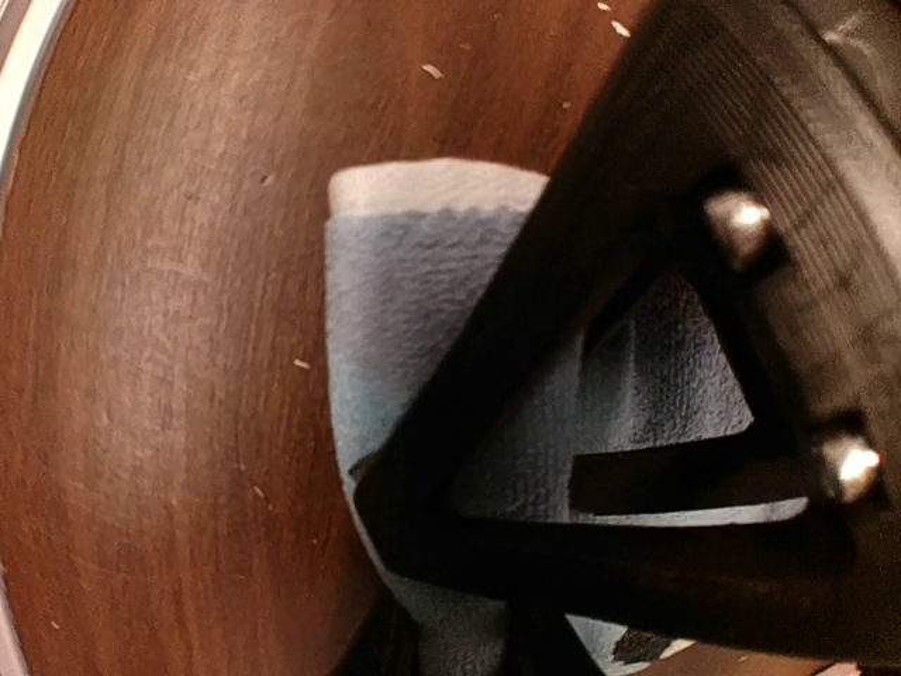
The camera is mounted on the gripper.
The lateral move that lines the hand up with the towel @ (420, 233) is 0.7 cm left.
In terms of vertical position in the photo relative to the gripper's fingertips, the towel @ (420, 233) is further up.
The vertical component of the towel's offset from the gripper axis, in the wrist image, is 7.3 cm up.
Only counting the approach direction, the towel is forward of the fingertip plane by 0.5 cm.
